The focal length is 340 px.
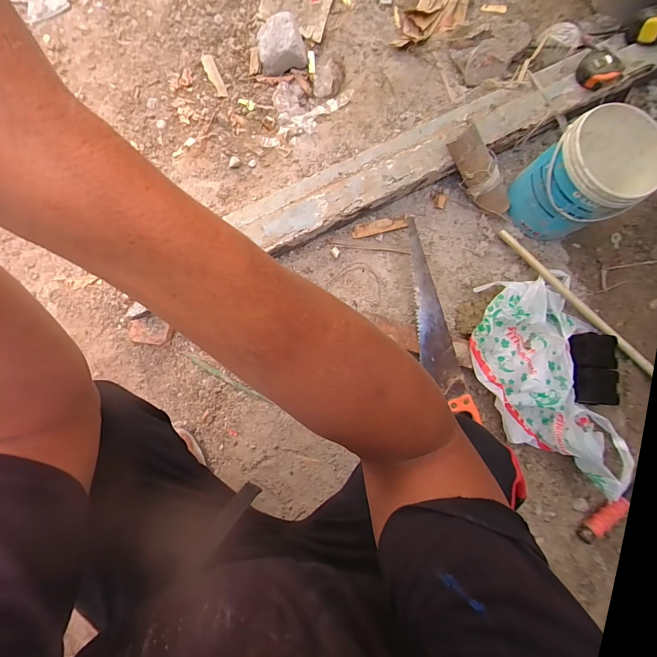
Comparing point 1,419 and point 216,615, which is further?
point 216,615

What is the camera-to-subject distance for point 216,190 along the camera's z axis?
0.743 metres

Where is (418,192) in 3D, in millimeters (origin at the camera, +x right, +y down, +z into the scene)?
(190, -288, 722)

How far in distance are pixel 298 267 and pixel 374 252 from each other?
16.0cm

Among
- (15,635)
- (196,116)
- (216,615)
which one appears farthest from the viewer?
(196,116)

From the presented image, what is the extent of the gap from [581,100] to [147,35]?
39.89 inches

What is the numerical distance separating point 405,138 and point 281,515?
778 millimetres

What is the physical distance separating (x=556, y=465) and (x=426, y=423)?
1.893 feet

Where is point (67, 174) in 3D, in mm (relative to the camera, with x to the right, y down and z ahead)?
(-65, -38, 85)

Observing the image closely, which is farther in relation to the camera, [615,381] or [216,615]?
[615,381]

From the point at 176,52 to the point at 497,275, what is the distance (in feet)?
3.033

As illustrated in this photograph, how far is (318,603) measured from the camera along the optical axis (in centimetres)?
23.3

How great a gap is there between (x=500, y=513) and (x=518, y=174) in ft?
2.611

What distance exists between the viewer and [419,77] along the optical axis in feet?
2.509

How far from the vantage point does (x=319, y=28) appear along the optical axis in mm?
798

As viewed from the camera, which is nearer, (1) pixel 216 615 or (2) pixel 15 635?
(2) pixel 15 635

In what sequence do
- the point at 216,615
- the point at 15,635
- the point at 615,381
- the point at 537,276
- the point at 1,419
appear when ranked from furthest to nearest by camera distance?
the point at 537,276
the point at 615,381
the point at 216,615
the point at 1,419
the point at 15,635

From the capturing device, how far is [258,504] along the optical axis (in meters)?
0.651

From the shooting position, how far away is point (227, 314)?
129 mm

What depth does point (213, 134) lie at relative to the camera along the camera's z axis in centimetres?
77.5

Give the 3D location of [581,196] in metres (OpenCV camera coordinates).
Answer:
(0.450, -0.234, 0.604)

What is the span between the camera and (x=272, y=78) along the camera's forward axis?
798 mm

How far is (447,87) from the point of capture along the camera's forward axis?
780 mm
